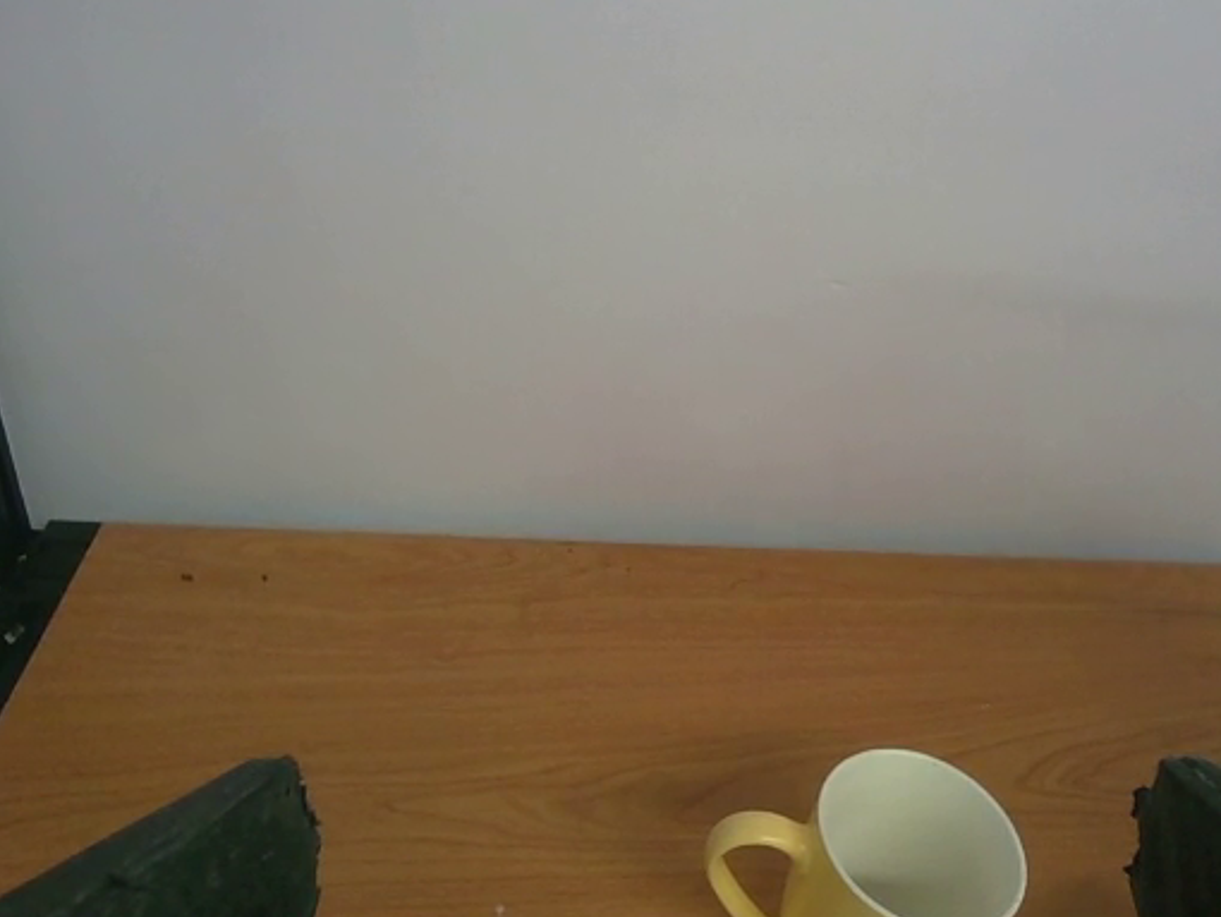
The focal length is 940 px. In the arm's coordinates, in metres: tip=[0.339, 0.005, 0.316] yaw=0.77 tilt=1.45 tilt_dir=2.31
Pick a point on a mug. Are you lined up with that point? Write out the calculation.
Mug: at (906, 877)
Spot straight below the gripper: below the image
Error right in the image ~ 0.130 m
Error up in the image ~ 0.180 m
Image right, in the arm's axes = (cos(yaw), sin(yaw)) = (cos(0.77), sin(0.77)) = (0.718, 0.696)
Image up, in the arm's axes = (-sin(yaw), cos(yaw)) = (-0.696, 0.718)
Move = error right * image right + error up * image up = 0.130 * (0.718, 0.696) + 0.180 * (-0.696, 0.718) = (-0.032, 0.220) m
Target = tip + move = (0.339, 0.005) + (-0.032, 0.220) = (0.307, 0.225) m
Length of the move = sqrt((-0.032)**2 + 0.220**2) = 0.222 m
Lined up (within 0.02 m)? 0.222 >= 0.02, so no
